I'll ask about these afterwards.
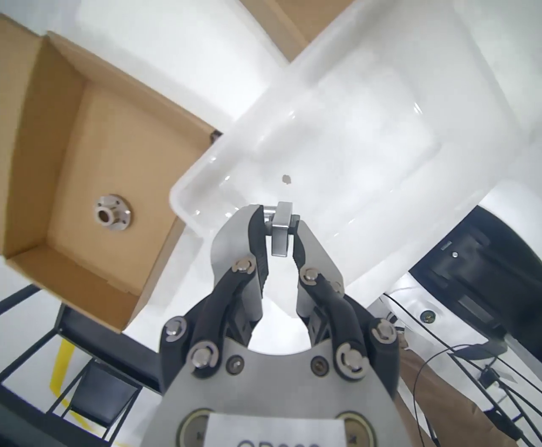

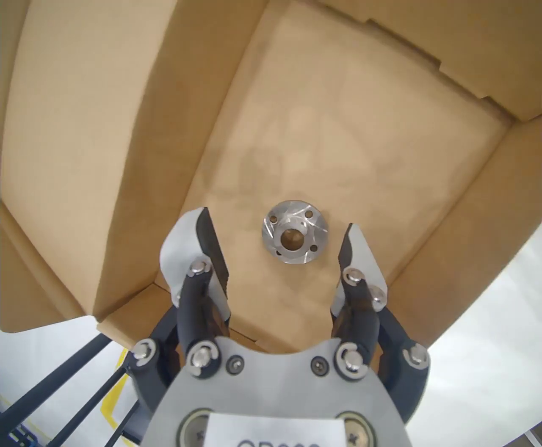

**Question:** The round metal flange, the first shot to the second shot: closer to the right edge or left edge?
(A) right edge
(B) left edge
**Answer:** (A) right edge

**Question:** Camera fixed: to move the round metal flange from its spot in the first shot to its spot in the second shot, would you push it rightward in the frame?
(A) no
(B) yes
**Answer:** (B) yes

